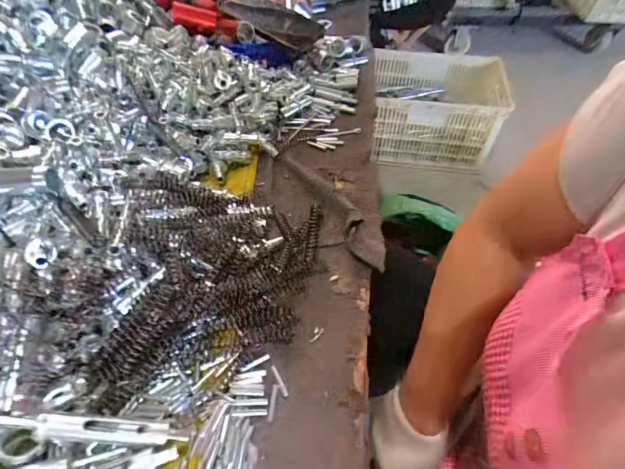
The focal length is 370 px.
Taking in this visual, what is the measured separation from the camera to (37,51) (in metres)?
0.490

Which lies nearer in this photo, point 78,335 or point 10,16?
point 78,335

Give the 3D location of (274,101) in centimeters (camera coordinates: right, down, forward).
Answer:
(-5.4, -19.0, 53.1)

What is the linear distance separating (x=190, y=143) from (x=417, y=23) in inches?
56.24

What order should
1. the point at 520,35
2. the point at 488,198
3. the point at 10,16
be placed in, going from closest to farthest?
the point at 488,198
the point at 10,16
the point at 520,35

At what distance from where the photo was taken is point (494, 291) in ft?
1.154

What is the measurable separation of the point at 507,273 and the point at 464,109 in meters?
0.941

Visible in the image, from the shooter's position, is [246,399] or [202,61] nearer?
[246,399]

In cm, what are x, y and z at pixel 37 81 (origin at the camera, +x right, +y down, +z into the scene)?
(-35.2, -19.6, 47.7)

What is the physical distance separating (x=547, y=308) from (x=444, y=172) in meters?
1.183

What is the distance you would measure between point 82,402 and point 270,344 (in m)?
0.153

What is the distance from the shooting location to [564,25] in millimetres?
1674

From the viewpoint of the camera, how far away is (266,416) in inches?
11.81

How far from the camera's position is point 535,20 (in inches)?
65.76

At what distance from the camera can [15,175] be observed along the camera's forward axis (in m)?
0.342

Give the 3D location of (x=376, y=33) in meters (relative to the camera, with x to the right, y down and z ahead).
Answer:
(0.252, -0.799, 1.480)

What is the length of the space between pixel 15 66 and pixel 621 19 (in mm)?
2238

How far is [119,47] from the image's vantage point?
52.2 cm

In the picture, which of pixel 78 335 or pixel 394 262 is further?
pixel 394 262

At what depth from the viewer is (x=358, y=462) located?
285 mm

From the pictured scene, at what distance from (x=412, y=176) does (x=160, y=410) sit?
4.101 ft

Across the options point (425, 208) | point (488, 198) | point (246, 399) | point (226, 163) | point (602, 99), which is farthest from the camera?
point (425, 208)

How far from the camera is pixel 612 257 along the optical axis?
20.3 cm
